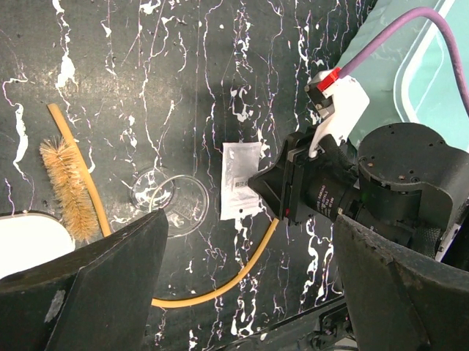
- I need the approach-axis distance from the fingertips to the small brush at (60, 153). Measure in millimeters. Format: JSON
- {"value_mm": 105}
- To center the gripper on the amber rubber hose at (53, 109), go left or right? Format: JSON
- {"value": "left"}
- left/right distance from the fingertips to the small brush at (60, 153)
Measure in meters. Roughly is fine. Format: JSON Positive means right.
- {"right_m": -0.16}
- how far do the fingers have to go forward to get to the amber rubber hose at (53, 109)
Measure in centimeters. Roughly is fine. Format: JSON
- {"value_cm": 14}
